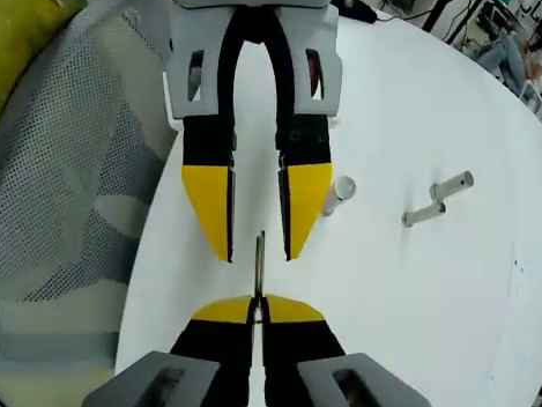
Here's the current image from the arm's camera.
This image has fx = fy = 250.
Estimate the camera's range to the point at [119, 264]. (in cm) 24.5
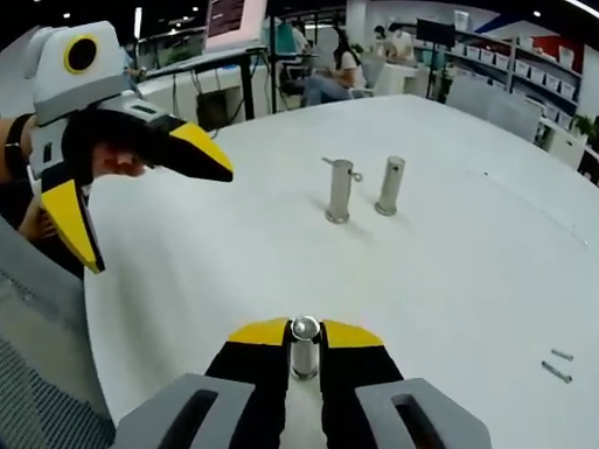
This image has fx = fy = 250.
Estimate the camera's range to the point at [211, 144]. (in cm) 13.1
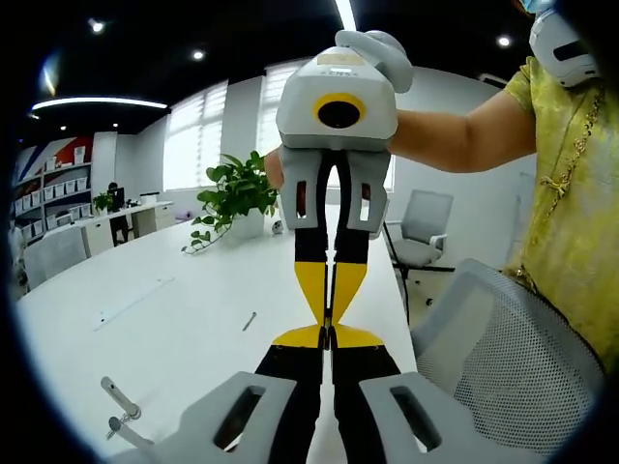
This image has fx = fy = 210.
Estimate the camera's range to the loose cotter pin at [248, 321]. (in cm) 32.5
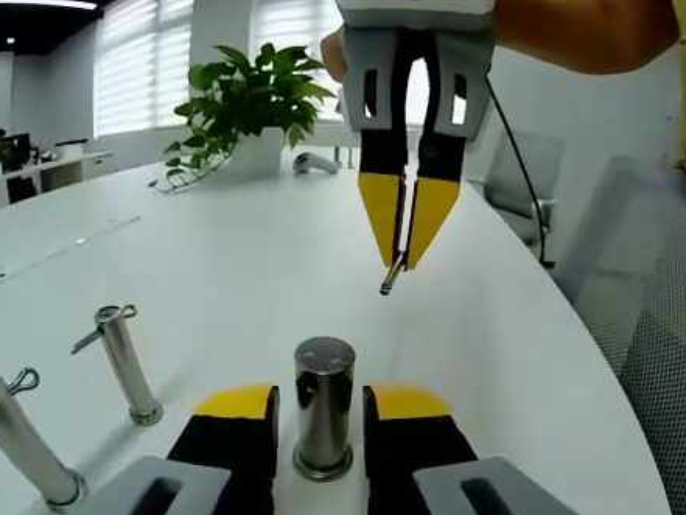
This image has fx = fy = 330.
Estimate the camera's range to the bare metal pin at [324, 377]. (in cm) 9.4
